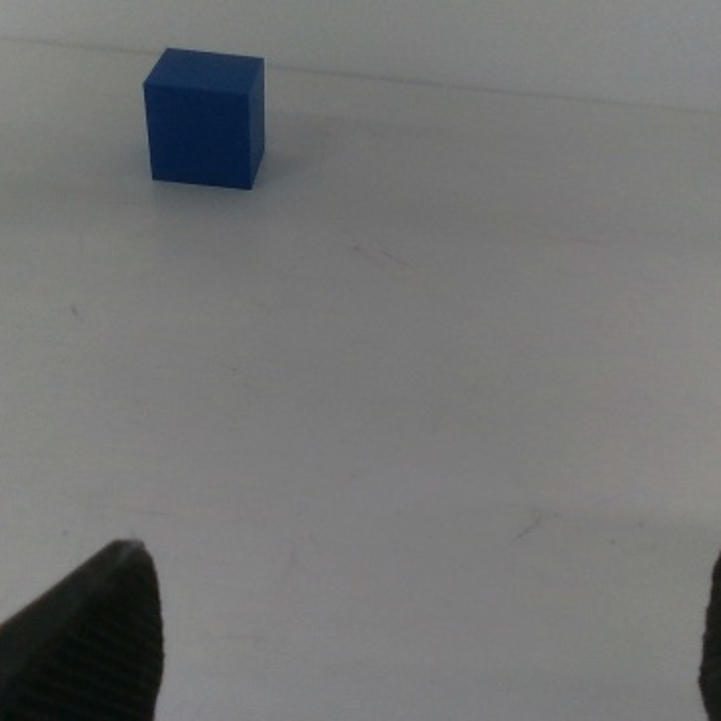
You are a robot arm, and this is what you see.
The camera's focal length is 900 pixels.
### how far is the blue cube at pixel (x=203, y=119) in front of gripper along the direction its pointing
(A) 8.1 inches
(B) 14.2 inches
(B) 14.2 inches

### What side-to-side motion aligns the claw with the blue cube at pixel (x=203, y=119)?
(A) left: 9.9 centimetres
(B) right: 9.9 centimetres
(A) left: 9.9 centimetres

